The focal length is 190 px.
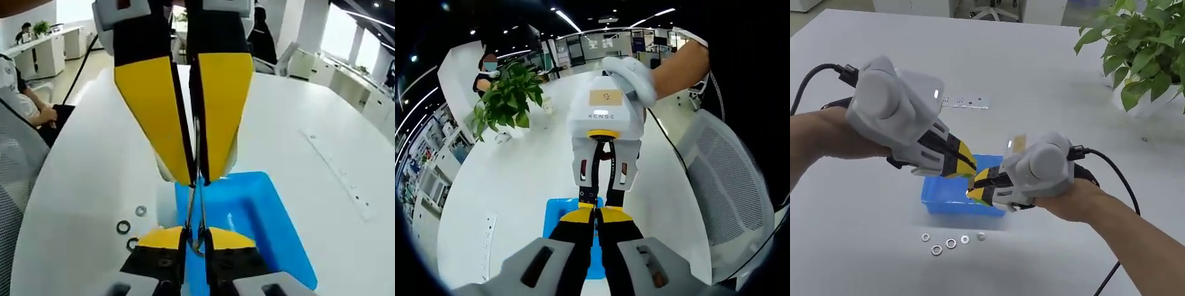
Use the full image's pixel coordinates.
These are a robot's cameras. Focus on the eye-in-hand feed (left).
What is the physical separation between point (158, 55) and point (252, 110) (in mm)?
457

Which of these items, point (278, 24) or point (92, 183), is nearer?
point (92, 183)

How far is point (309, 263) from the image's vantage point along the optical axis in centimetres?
14.1

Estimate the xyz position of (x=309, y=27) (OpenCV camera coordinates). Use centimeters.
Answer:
(243.7, -258.6, 296.1)

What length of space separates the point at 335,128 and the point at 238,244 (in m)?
0.597

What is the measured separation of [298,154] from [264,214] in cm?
20.1

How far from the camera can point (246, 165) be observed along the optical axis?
32.5 cm

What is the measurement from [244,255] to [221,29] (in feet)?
0.316

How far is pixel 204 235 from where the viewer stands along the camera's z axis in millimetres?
104

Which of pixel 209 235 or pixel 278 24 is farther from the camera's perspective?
pixel 278 24

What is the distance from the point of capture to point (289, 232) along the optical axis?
17.8cm

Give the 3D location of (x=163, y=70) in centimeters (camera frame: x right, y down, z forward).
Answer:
(-1.2, -2.7, 6.1)

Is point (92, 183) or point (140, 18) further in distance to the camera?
point (92, 183)

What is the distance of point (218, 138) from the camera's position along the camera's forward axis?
67 millimetres

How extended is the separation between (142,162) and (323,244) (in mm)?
314

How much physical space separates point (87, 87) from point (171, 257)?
2.634m

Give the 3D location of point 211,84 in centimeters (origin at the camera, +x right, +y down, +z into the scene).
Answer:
(0.5, -2.2, 6.4)

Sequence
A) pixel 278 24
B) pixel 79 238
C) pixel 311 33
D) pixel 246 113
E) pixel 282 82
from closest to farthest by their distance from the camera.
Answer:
1. pixel 79 238
2. pixel 246 113
3. pixel 282 82
4. pixel 311 33
5. pixel 278 24

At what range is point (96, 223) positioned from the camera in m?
0.205

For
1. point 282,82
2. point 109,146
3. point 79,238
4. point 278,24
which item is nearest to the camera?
point 79,238

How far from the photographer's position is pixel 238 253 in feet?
0.247

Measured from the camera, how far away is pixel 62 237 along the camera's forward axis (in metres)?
0.176

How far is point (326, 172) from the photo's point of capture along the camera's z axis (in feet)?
1.088
